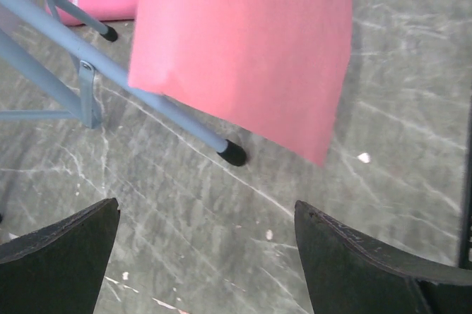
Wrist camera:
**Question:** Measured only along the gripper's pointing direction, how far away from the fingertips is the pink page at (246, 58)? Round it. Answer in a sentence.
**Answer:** Ignoring sideways offset, the pink page at (246, 58) is ahead of the fingertips along the approach axis by 8 cm.

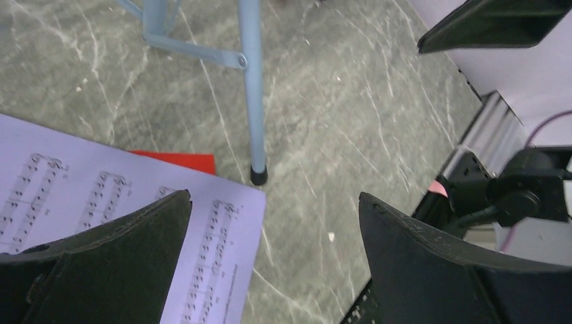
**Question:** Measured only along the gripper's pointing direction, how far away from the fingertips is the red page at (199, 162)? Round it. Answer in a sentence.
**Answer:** Ignoring sideways offset, the red page at (199, 162) is ahead of the fingertips along the approach axis by 11 cm.

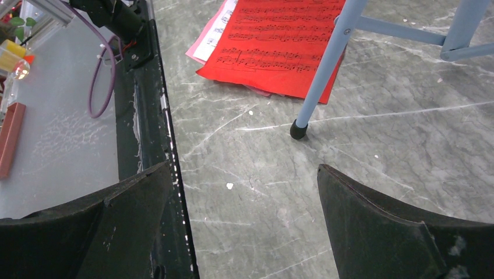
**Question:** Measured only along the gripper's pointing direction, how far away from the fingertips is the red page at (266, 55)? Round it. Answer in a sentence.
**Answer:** Ignoring sideways offset, the red page at (266, 55) is ahead of the fingertips along the approach axis by 26 cm.

